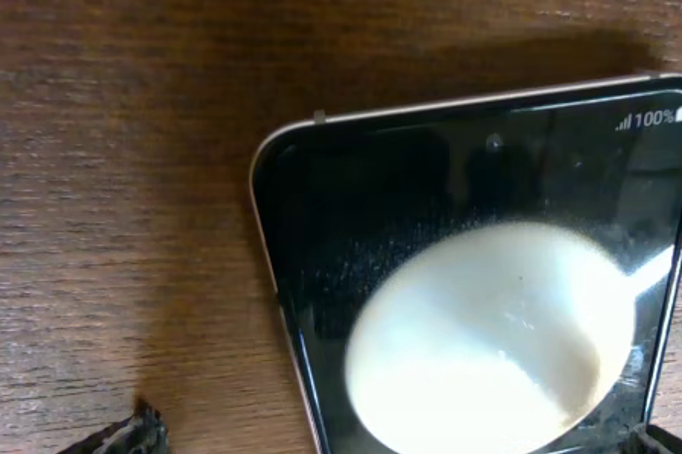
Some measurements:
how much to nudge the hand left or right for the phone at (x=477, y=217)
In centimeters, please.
1.3 centimeters right

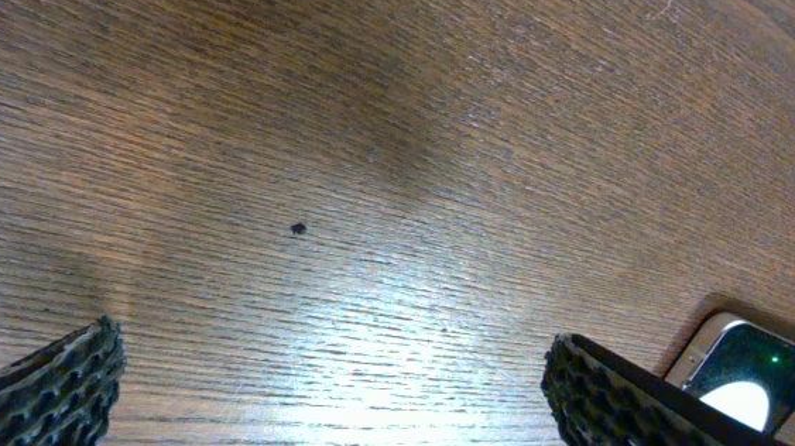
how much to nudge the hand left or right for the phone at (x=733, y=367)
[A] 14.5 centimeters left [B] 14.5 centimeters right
B

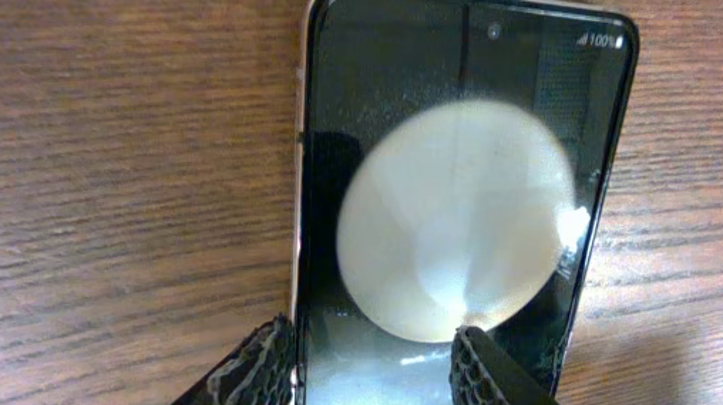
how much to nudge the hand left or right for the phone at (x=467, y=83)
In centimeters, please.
1.8 centimeters right

